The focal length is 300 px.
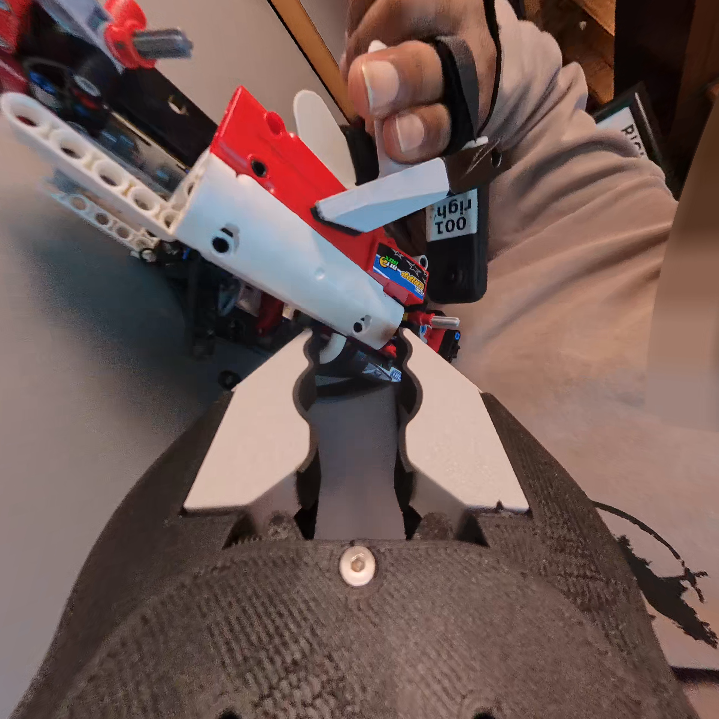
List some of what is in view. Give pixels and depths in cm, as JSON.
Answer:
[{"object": "white holed beam", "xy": [89, 159], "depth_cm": 7.6}]

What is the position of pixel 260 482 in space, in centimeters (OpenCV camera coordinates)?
(-2.2, 2.7, 6.7)

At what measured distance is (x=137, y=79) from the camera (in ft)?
0.288

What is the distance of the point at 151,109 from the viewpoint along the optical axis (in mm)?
92

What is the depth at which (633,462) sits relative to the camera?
229mm

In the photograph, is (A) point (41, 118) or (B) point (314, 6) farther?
(B) point (314, 6)

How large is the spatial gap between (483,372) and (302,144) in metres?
0.265

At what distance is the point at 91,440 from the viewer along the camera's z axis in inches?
4.66

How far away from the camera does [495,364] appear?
11.98 inches

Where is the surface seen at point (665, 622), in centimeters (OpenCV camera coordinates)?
(20.4, 17.6, 20.1)

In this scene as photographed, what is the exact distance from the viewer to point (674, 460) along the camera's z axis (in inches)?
8.52

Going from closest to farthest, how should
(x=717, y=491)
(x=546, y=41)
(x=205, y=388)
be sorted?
(x=205, y=388) < (x=717, y=491) < (x=546, y=41)

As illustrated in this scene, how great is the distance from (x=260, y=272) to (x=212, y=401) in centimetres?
9.7

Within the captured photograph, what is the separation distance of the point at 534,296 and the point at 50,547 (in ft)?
1.162

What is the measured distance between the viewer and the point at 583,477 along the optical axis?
242 millimetres

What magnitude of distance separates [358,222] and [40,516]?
14.9 centimetres

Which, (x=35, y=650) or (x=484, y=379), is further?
(x=484, y=379)

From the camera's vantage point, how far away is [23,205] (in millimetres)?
124
